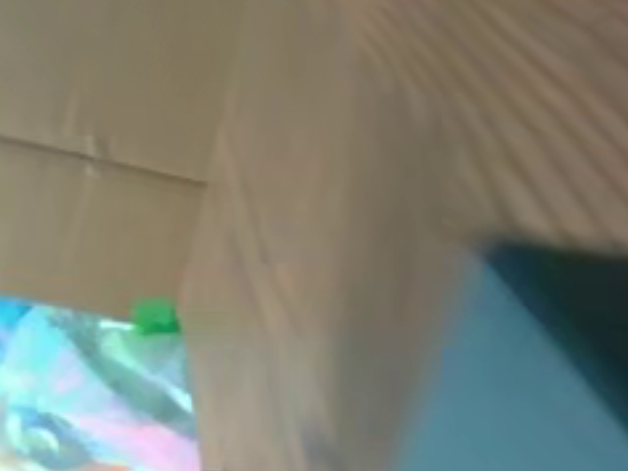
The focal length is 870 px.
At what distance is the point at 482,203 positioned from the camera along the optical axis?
0.40 metres

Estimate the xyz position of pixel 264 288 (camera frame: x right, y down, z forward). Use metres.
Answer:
(-0.043, 0.043, 0.722)

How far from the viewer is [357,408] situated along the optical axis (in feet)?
1.66

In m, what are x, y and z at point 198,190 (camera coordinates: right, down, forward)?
(-0.136, -0.053, 1.009)

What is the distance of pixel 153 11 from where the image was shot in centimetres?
89.9

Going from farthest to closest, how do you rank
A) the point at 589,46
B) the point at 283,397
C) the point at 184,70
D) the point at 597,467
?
the point at 184,70 → the point at 283,397 → the point at 589,46 → the point at 597,467

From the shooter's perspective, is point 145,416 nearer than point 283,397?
No

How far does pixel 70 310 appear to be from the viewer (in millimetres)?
1060

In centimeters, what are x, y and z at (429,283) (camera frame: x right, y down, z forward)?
(5.1, 2.3, 43.7)

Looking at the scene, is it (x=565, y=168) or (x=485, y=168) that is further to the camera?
(x=485, y=168)

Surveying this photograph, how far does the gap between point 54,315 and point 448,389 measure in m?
0.94

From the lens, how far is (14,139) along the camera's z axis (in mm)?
927

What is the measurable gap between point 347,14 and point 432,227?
0.717 feet

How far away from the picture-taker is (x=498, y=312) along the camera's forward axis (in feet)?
0.69

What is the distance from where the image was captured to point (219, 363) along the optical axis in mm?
853

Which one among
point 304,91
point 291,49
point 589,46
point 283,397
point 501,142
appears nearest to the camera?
point 589,46

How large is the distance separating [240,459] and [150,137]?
0.40 metres

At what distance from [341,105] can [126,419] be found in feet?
2.34

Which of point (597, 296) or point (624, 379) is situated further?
point (597, 296)

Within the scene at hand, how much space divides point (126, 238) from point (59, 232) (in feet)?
0.26

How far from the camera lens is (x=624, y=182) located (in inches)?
12.35

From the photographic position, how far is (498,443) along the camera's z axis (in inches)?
7.91
